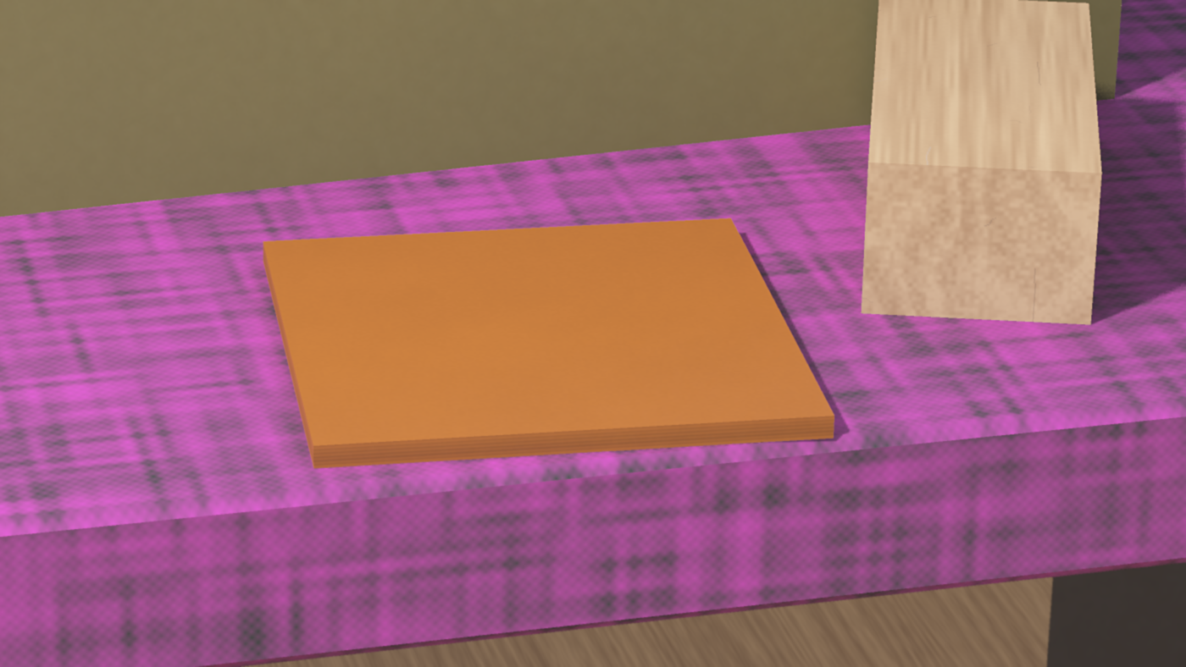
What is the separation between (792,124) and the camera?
0.772 meters

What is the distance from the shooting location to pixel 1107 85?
790 mm

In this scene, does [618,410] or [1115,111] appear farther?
[1115,111]

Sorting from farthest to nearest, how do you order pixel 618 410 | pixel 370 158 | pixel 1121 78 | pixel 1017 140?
pixel 1121 78, pixel 370 158, pixel 1017 140, pixel 618 410

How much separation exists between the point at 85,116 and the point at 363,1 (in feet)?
0.177

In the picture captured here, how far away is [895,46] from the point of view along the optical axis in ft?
2.414

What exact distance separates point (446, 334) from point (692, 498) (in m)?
0.055

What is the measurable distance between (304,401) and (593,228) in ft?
0.284

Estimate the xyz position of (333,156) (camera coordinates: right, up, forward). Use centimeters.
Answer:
(-4.7, 3.2, 74.4)

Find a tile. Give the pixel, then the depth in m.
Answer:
[536,344], 0.672 m

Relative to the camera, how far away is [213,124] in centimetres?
73.4

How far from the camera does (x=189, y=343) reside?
0.679m

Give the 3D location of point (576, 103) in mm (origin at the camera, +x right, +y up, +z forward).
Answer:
(-3, 43, 756)

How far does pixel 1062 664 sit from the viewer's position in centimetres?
181.2

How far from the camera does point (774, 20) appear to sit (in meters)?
0.762

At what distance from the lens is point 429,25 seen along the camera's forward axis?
740mm

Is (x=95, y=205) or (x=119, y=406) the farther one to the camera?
(x=95, y=205)

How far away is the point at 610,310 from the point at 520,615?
0.063 meters
